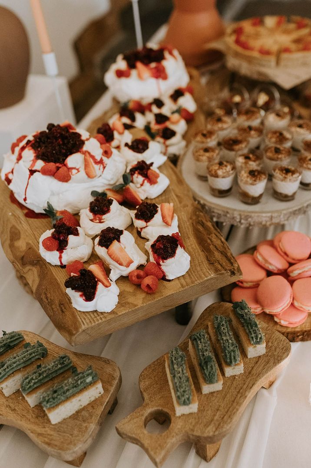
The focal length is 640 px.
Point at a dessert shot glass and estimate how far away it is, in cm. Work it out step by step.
Location: (286, 182)
Opposite edges: (282, 201), (288, 165)
Size in pixels = sqrt((288 - 282)**2 + (201 - 165)**2) = 36 px
Actual size ~ 5.2 cm
Distance from the camera = focal length * actual size / size in pixels = 640 * 5.2 / 36 = 92.4 cm
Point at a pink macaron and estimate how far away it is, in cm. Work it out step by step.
Location: (274, 294)
Opposite edges: (272, 314), (276, 275)
Size in pixels = sqrt((276 - 272)**2 + (314 - 275)**2) = 39 px
Actual size ~ 5.4 cm
Distance from the camera = focal length * actual size / size in pixels = 640 * 5.4 / 39 = 88.6 cm
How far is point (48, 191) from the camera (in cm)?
92.1
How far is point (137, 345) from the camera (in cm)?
91.3
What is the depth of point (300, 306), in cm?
87.8
